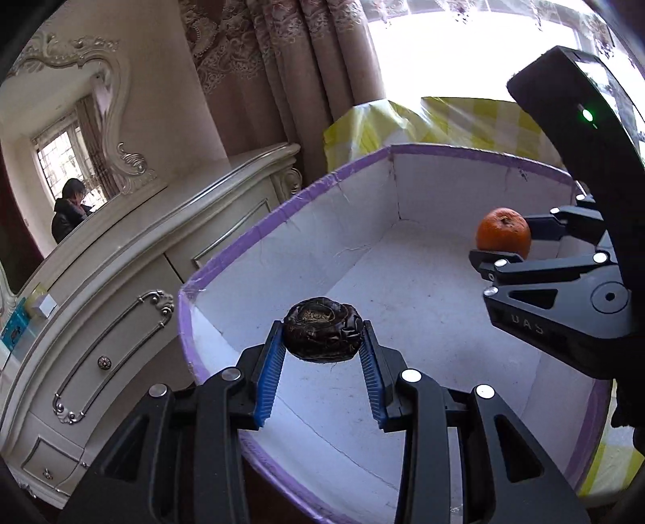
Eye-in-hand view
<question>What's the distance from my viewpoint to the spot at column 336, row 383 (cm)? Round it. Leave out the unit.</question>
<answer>20</answer>
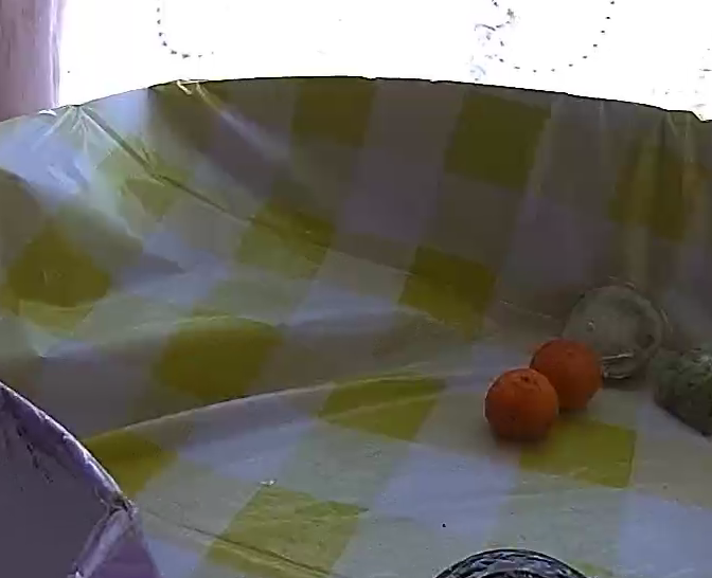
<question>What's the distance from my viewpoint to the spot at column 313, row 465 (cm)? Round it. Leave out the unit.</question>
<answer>32</answer>
